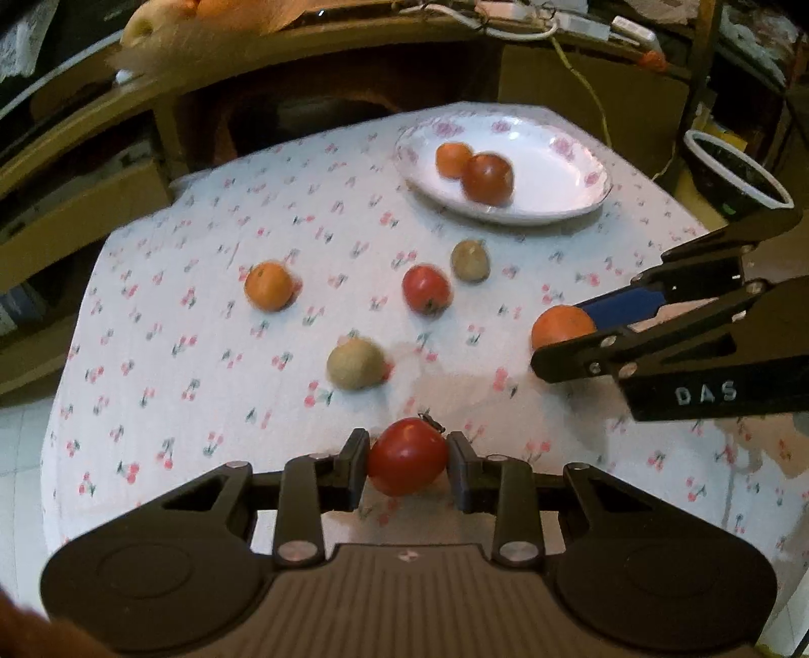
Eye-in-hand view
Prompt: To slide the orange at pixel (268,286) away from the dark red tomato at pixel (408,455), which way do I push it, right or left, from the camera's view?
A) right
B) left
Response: B)

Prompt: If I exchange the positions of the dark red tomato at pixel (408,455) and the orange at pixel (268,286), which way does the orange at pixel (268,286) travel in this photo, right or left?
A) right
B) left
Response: A)

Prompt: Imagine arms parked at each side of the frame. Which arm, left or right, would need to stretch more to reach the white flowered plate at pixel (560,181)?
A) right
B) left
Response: B)

